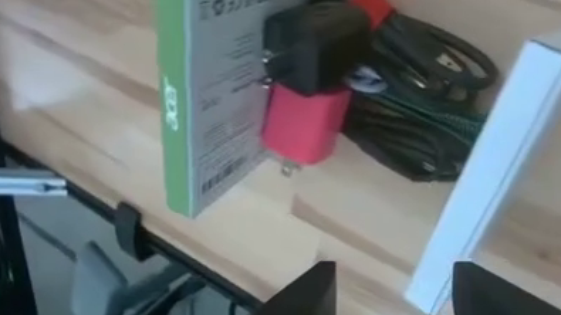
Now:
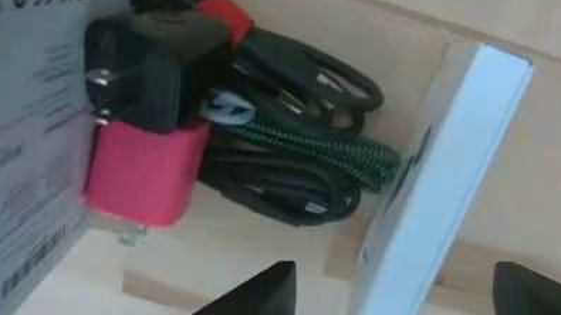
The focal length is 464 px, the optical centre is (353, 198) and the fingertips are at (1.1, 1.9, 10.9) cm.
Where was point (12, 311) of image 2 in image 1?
[208, 204]
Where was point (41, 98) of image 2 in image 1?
[231, 69]
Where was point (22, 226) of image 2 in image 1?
[215, 150]
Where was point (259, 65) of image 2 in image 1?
[390, 47]
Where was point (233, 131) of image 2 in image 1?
[371, 97]
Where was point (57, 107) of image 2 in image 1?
[241, 75]
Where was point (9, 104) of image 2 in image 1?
[210, 73]
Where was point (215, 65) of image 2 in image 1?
[353, 46]
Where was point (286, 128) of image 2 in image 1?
[407, 99]
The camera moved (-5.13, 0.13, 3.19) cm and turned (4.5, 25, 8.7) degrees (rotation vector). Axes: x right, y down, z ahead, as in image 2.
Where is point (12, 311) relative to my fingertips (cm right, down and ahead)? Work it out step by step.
In image 1: (208, 204)
Lens distortion: small
Without the rotation = (208, 204) rotated by (-4.5, -25, -8.7) degrees = (-64, 295)
Parallax in x = -64 - 12 = -76 px
Pixels from centre = -64 - 353 = -417 px
Depth = (focal length × move right - pixels from centre × move ahead) / parallax = (464 × (-5.13) - (-417) × 3.19) / (-76) = (-2380.32 - (-1330.23)) / (-76) = -1050.09 / (-76) = 13.8 cm
Right of the camera ≈ -10.3 cm
Down from the camera ≈ 3.4 cm
From the fingertips = (right, down, depth) - fingertips = (-10.3, 3.4, 13.8) - (1.1, 1.9, 10.9) = (-11.4, 1.5, 2.9) cm
Between the fingers? no
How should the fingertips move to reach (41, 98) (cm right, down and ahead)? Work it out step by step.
In image 1: (231, 69)
Lens distortion: small
Without the rotation = (231, 69) rotated by (-4.5, -25, -8.7) degrees = (-49, 122)
Parallax in x = -49 - 41 = -90 px
Pixels from centre = -49 - 353 = -402 px
Depth = (focal length × move right - pixels from centre × move ahead) / parallax = (464 × (-5.13) - (-402) × 3.19) / (-90) = (-2380.32 - (-1282.38)) / (-90) = -1097.94 / (-90) = 12.2 cm
Right of the camera = (x - centre x) × depth / focal length = (41 - 353) × 12.2 / 464 = -8.2 cm
Down from the camera = (y - centre y) × depth / focal length = (98 - 198) × 12.2 / 464 = -2.6 cm
From the fingertips = (right, down, depth) - fingertips = (-8.2, -2.6, 12.2) - (1.1, 1.9, 10.9) = (-9.3, -4.5, 1.3) cm
Between the fingers? no
